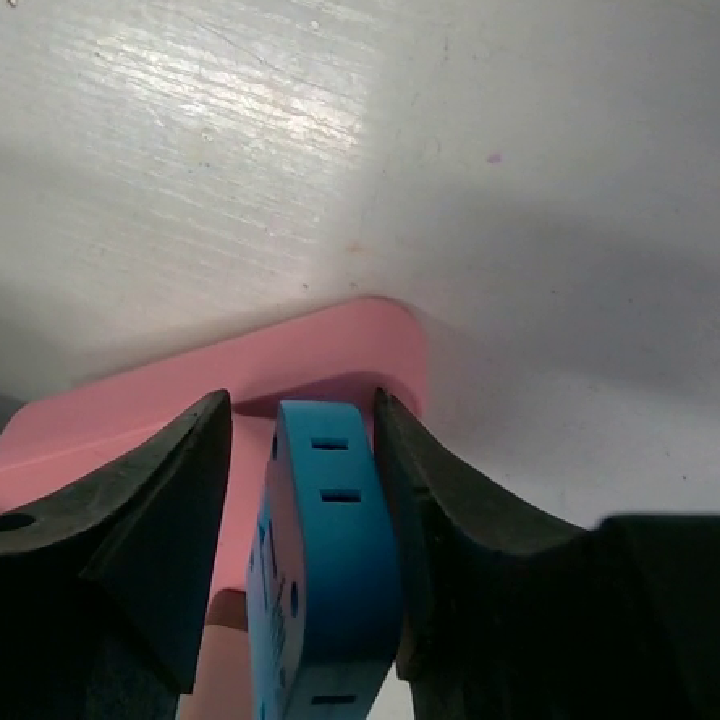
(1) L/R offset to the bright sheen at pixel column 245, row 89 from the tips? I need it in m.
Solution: 0.013 meters left.
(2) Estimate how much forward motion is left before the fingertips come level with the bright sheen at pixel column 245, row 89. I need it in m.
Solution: Roughly 0.056 meters.
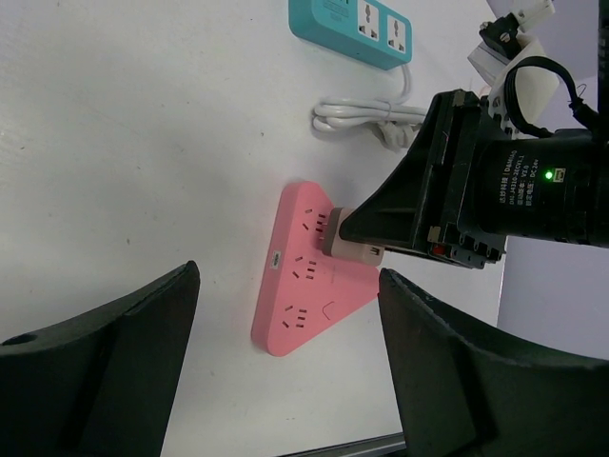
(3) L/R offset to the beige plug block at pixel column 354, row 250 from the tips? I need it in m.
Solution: 0.044 meters right.
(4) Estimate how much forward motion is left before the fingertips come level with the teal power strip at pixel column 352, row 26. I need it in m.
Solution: Roughly 0.293 meters.
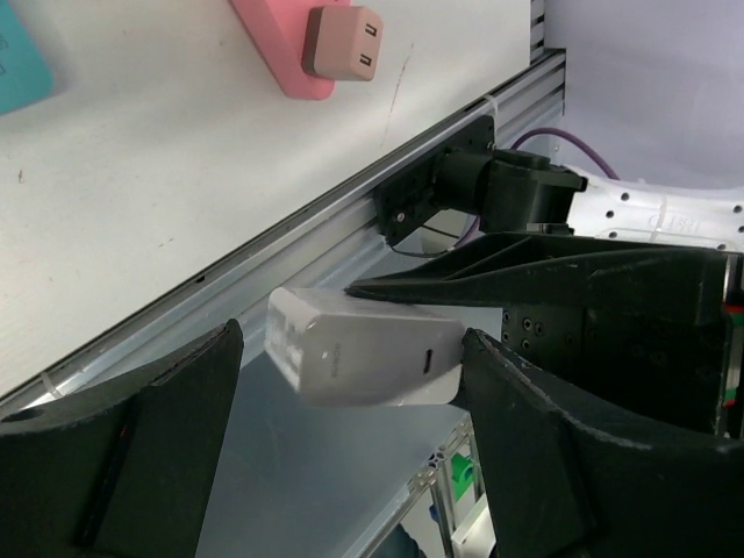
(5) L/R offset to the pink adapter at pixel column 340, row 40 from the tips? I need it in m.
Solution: 0.016 meters left.
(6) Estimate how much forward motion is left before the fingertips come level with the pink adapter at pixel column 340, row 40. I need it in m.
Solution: Roughly 0.217 meters.
